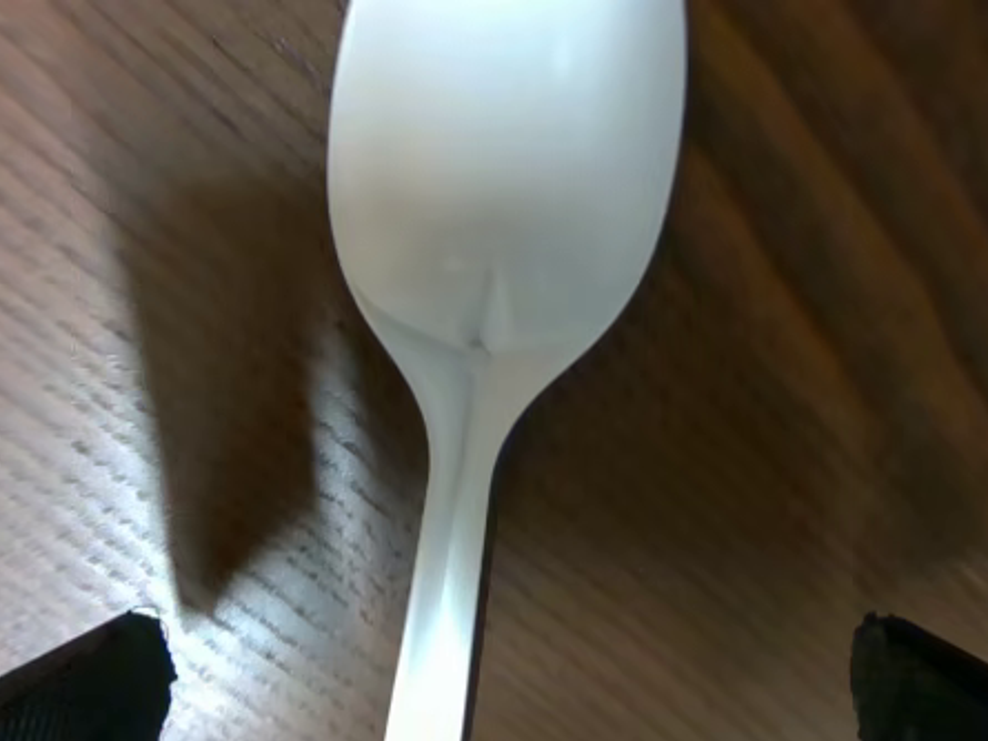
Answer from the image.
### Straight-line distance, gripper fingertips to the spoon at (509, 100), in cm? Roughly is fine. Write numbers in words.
Seven centimetres.

